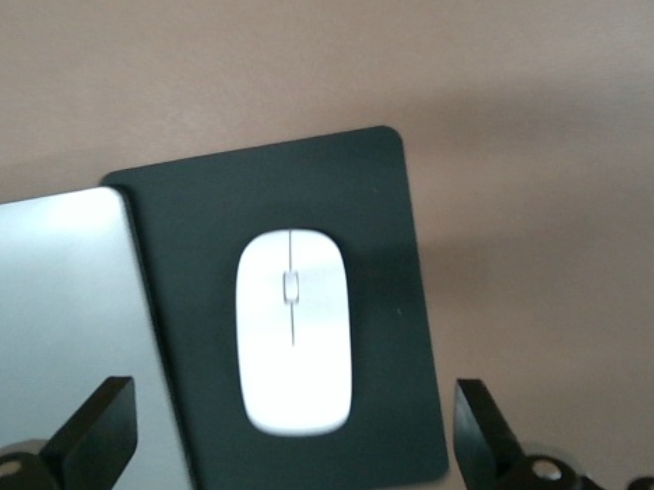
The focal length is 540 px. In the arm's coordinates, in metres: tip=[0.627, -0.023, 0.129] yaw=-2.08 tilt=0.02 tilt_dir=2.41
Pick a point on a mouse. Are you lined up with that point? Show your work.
Mouse: pixel (292, 331)
Spot straight below the gripper: (309, 300)
Offset right in the image ≈ -0.009 m
Offset up in the image ≈ -0.017 m
Image right, in the arm's axes = (cos(yaw), sin(yaw)) = (cos(-2.08), sin(-2.08)) = (-0.487, -0.873)
Image up, in the arm's axes = (-sin(yaw), cos(yaw)) = (0.873, -0.487)
Move = offset right × image right + offset up × image up = -0.009 × (-0.487, -0.873) + (-0.017) × (0.873, -0.487) = (-0.010, 0.016) m
New position = tip + move = (0.627, -0.023) + (-0.010, 0.016) = (0.617, -0.007) m
Length of the move = √((-0.010)² + 0.016²) = 0.019 m
Lined up (within 0.02 m)? 0.019 < 0.02, so yes
